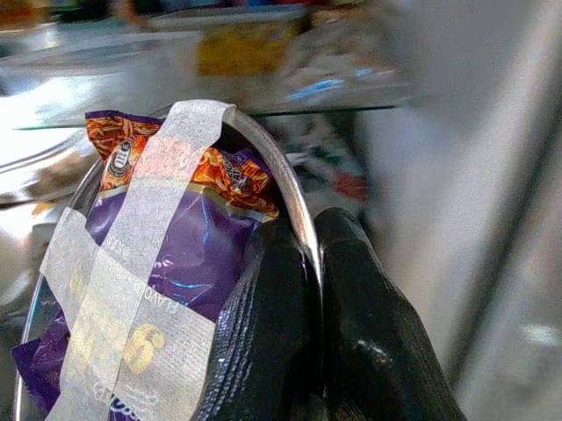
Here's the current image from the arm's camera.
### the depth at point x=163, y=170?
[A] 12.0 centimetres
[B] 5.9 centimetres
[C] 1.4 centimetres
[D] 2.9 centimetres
[A]

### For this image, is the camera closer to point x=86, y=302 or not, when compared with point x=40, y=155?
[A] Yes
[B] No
[A]

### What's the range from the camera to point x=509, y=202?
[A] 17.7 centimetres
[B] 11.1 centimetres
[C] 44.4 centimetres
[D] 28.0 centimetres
[A]

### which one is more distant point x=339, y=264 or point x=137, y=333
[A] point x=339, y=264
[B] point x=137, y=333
[B]

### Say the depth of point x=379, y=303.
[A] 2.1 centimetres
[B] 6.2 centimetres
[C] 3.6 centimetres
[B]

